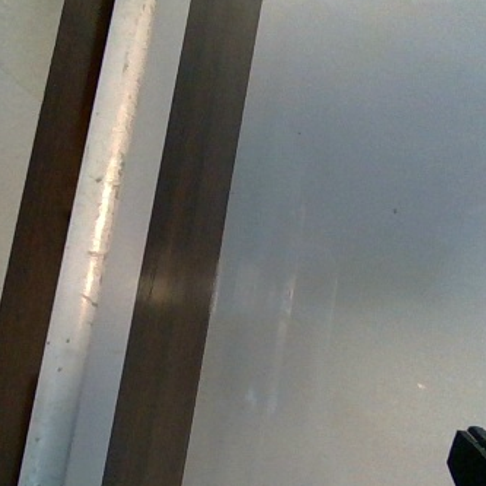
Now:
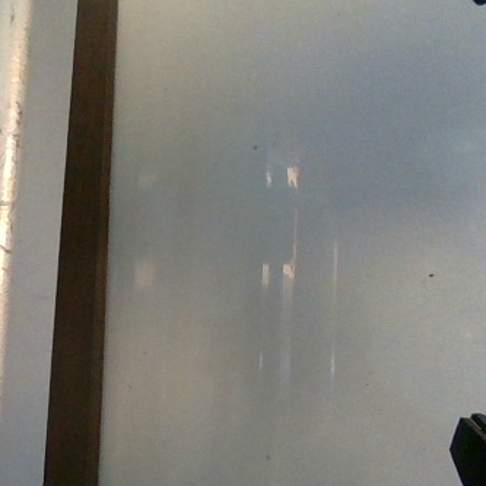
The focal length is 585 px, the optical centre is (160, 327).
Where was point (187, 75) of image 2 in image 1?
[342, 103]
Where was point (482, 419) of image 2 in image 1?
on the gripper
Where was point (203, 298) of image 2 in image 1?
[335, 348]
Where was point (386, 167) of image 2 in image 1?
out of view
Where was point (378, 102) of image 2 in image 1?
out of view
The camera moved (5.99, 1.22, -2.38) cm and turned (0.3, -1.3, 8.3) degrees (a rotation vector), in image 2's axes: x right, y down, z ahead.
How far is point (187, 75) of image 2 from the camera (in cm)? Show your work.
In image 1: (342, 103)
Lens distortion: small
Corrected for the turn = (342, 103) rotated by (-0.3, 1.3, -8.3) degrees = (322, 80)
Shift in x = 322 - 187 = 135 px
Pixels from centre = 322 - 160 = 162 px
Depth = (focal length · move right - pixels from centre · move ahead) / shift = (585 · 5.99 - 162 · (-2.38)) / 135 = (3504.15 - (-385.56)) / 135 = 3889.71 / 135 = 28.8 cm
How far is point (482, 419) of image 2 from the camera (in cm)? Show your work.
In image 1: it moves with the camera, so can't triangulate
Depth ≈ 9.9 cm
